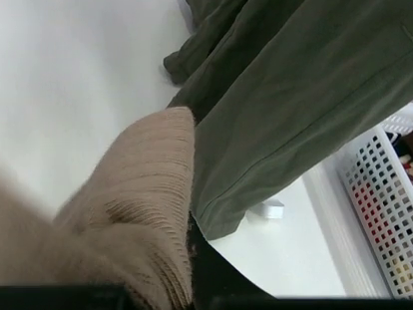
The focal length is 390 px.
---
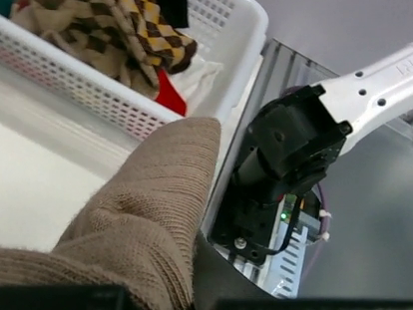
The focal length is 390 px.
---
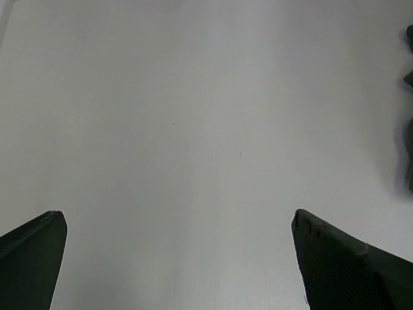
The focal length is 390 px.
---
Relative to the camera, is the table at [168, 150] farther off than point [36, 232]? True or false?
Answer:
true
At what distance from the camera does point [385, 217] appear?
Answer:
47.6 centimetres
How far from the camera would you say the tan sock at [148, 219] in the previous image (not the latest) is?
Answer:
8.3 centimetres
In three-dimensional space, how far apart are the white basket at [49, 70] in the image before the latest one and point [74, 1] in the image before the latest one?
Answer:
7.4 centimetres
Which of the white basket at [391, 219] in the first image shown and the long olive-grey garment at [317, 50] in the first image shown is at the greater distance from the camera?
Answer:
the white basket
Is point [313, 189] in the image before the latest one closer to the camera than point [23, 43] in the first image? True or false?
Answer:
false
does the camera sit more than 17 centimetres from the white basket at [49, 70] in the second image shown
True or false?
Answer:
true
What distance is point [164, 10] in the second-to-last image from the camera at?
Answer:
52.4 centimetres
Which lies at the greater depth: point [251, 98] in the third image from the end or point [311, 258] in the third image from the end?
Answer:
point [311, 258] in the third image from the end
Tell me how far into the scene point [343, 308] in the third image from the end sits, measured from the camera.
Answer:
3.3 centimetres
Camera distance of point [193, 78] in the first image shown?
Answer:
42.8 centimetres
